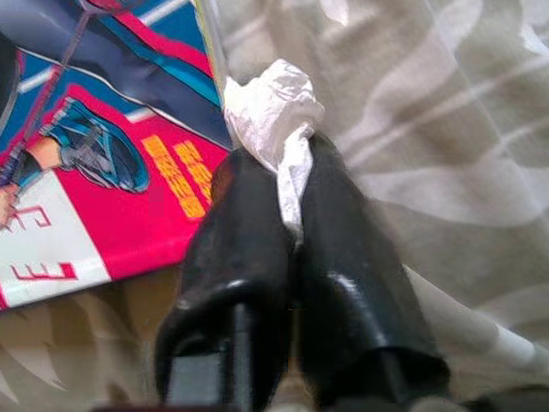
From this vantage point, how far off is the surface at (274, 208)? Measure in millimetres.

66

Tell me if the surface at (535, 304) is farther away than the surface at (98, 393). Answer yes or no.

No

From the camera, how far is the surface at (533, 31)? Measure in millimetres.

94

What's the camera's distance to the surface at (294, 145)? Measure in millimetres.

91

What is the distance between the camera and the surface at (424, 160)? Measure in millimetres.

100

